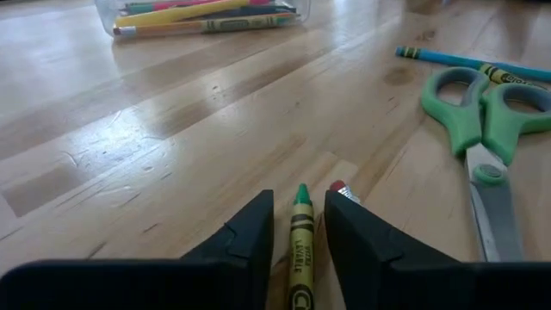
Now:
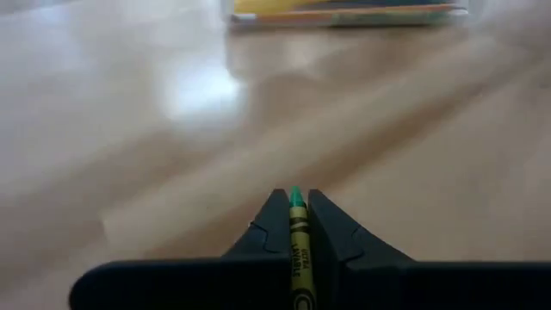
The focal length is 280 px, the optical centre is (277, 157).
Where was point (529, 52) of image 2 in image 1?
out of view
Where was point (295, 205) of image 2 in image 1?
on the gripper
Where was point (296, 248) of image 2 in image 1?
on the gripper
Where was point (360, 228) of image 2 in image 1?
on the gripper
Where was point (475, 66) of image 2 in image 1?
out of view
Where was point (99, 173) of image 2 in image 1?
out of view
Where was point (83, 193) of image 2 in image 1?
out of view
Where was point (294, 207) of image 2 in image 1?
on the gripper
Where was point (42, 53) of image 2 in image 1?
out of view
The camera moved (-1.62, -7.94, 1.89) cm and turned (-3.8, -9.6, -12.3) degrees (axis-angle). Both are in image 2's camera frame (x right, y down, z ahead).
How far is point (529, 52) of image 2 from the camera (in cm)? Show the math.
Same point in image 1: out of view, so can't triangulate
Depth by eye: about 19.1 cm
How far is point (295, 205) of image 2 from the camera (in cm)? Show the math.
Same point in image 1: it moves with the camera, so can't triangulate
Depth by eye: about 9.6 cm
